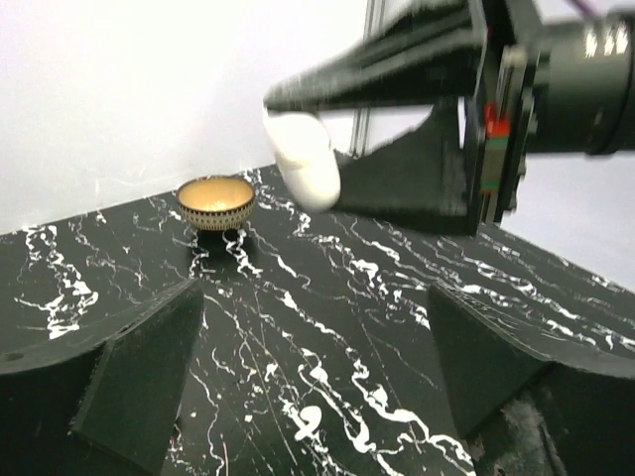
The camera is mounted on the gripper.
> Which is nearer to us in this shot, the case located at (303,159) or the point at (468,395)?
The point at (468,395).
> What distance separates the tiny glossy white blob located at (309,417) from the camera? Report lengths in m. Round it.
0.34 m.
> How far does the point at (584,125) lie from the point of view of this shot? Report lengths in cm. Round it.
15 cm.
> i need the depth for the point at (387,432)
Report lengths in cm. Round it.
34 cm.
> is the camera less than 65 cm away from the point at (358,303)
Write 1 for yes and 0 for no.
1
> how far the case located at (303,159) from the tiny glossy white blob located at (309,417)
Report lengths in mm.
272 mm.
